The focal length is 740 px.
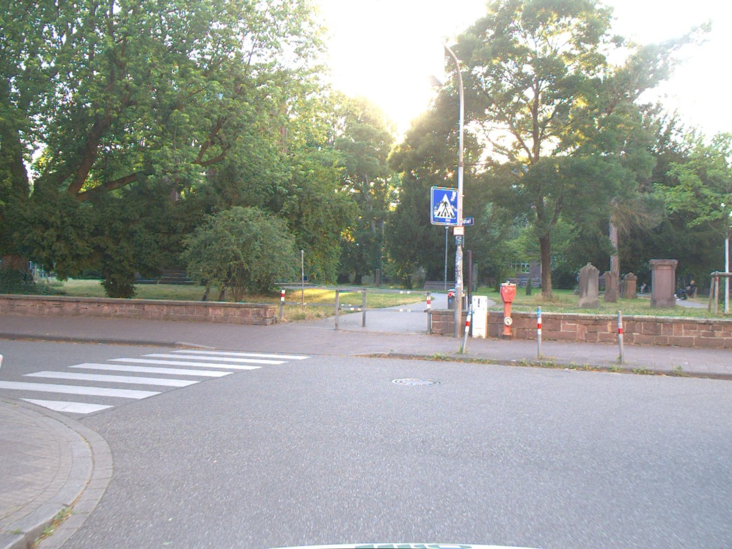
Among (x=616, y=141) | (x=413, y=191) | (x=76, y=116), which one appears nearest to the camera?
(x=76, y=116)

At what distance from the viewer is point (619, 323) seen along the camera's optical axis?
16509 mm

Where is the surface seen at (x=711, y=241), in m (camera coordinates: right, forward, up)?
(23.61, 50.16, 2.17)

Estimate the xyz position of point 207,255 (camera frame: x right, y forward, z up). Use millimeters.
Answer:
(-4603, 21486, 530)

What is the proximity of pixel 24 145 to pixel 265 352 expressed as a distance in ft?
49.1

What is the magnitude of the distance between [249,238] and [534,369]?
11.3 metres

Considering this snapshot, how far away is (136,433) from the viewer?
7127 mm

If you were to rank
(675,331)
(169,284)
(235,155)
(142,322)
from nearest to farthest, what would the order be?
1. (675,331)
2. (142,322)
3. (235,155)
4. (169,284)

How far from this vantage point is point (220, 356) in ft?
45.1

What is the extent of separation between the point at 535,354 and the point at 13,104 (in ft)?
58.8

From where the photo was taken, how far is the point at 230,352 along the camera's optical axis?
14216 mm

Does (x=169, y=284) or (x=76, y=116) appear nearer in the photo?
(x=76, y=116)

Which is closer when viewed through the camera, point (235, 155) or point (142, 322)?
point (142, 322)

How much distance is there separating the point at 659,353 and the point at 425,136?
21.0 metres

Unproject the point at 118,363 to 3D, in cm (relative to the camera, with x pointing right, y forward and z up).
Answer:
(-413, 1240, -142)

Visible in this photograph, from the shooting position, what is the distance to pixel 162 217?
76.1 feet

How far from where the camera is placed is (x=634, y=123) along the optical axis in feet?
109

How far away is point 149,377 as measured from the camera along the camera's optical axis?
10.8 m

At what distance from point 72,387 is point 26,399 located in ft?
3.13

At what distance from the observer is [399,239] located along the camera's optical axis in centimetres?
6095

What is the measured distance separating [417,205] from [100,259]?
39.4 meters

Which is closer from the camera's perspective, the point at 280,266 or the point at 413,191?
the point at 280,266

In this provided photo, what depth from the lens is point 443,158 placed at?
3345 centimetres
